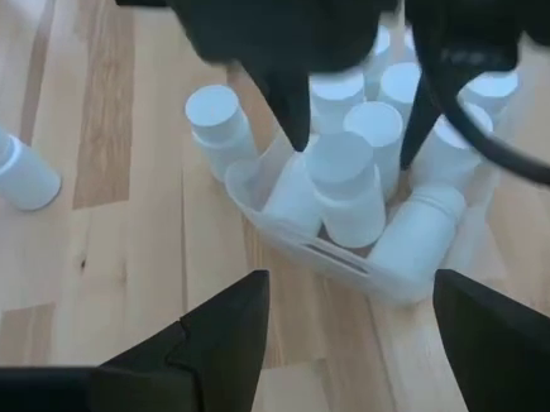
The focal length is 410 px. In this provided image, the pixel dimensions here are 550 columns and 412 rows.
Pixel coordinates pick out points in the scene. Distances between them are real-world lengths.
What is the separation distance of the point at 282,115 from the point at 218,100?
10.0 centimetres

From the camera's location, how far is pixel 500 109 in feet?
0.813

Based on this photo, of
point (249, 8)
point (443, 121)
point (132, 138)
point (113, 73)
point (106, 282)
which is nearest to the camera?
point (249, 8)

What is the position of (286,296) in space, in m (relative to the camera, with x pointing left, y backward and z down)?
(-0.008, -0.280, 0.062)

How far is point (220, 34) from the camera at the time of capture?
0.301 feet

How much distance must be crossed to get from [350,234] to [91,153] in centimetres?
24.1

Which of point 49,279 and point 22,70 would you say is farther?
point 22,70

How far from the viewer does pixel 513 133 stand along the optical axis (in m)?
0.312

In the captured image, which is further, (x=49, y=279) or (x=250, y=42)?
(x=49, y=279)

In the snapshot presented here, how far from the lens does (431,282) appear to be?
0.237m

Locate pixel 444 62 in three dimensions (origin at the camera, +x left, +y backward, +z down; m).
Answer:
(-0.053, -0.125, -0.045)

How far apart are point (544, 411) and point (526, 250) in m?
0.247

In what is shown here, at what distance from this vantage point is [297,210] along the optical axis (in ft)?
0.853

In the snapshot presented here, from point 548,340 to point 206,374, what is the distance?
55 mm

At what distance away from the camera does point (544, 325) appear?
0.222 feet

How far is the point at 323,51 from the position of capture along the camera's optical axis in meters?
0.089

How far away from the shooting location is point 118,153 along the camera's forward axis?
36.2 centimetres

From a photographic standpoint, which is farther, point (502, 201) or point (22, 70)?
point (22, 70)

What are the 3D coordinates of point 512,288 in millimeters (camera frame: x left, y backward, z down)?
(-158, -257, 55)

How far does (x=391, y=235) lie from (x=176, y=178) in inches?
7.13

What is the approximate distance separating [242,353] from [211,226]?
0.779 ft

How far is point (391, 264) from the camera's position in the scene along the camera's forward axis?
23.2 cm

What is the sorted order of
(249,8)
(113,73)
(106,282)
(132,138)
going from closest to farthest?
(249,8), (106,282), (132,138), (113,73)
